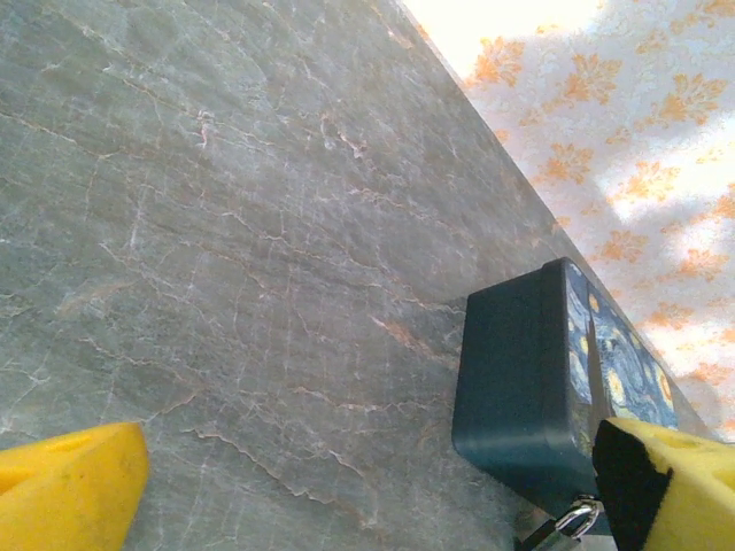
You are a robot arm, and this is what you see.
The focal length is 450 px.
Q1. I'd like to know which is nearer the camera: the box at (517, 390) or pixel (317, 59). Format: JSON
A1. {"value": "box at (517, 390)"}

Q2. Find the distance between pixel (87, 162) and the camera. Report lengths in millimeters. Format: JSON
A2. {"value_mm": 176}

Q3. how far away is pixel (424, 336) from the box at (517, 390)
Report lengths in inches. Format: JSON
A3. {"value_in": 2.5}

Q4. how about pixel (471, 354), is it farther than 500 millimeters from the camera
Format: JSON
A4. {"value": false}

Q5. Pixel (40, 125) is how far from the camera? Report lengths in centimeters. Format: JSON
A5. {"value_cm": 16.8}

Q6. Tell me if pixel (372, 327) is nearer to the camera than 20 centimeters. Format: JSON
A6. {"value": false}

